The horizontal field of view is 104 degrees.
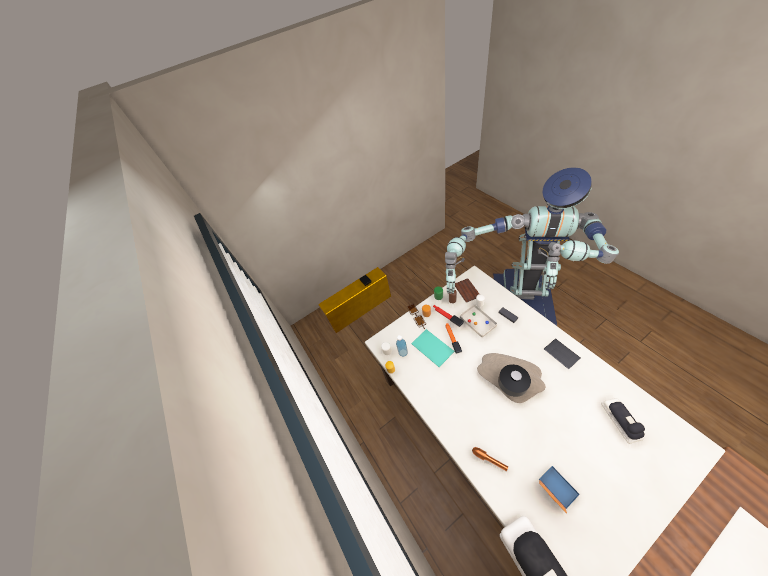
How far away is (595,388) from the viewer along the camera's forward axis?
5.776 feet

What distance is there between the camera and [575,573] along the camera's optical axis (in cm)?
131.9

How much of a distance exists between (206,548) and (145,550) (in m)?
0.056

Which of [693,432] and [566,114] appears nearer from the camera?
[693,432]

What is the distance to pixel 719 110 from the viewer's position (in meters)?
1.971

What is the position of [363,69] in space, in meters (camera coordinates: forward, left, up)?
(2.152, 0.147, 1.566)

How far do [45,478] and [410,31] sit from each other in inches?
111.71

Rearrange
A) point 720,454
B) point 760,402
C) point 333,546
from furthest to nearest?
1. point 760,402
2. point 720,454
3. point 333,546

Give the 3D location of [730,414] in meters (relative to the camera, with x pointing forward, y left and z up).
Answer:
(2.191, -2.528, -0.923)

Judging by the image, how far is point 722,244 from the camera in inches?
91.89

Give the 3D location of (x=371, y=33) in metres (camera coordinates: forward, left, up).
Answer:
(2.043, 0.085, 1.732)

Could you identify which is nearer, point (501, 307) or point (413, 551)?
point (413, 551)

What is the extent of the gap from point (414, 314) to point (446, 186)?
2815 millimetres

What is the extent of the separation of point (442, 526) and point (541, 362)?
131.8 centimetres

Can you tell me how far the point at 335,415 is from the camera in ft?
7.037

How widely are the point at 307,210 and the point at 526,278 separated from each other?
1982mm

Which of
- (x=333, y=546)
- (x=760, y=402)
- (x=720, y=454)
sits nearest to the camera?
(x=333, y=546)

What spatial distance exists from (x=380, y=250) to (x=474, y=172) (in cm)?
220.9

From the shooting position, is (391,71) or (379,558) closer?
(379,558)

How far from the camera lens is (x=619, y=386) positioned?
1.747 meters

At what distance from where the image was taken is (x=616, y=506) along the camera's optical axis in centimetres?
143.2

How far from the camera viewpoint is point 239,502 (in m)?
0.430

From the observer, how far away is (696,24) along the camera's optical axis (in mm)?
1858
